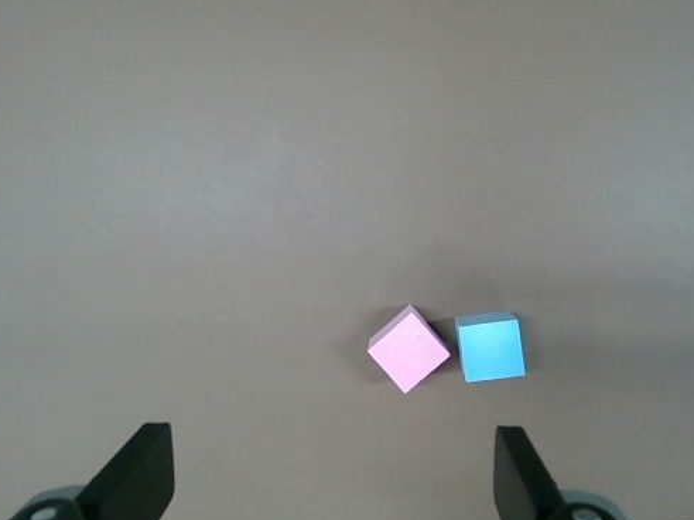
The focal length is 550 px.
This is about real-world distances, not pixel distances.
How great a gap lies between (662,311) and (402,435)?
32.6 cm

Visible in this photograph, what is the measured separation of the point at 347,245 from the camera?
0.63m

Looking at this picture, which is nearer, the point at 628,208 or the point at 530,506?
the point at 530,506

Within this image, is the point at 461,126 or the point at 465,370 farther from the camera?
the point at 461,126

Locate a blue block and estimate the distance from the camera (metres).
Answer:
[491, 348], 0.560 metres

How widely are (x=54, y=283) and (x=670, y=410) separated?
729 millimetres

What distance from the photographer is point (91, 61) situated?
63.9 centimetres

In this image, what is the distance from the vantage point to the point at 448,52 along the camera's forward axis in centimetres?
60.3

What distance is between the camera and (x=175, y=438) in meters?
0.66

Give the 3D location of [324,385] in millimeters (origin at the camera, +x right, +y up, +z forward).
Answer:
(-26, -145, 639)

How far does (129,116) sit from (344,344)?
1.188 ft

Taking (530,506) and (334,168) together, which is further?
(334,168)

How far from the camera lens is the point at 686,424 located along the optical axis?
60.5 centimetres

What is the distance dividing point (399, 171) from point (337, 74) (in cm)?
13.1

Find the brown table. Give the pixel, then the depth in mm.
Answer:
(337,117), 618 mm

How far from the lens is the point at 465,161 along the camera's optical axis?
23.97 inches

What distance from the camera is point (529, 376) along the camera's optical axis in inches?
24.29

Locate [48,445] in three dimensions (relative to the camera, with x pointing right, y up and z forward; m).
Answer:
(-0.359, -0.224, 0.673)

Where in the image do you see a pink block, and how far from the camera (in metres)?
[409, 348], 0.567 metres

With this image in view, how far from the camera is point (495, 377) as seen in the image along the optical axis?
22.11 inches
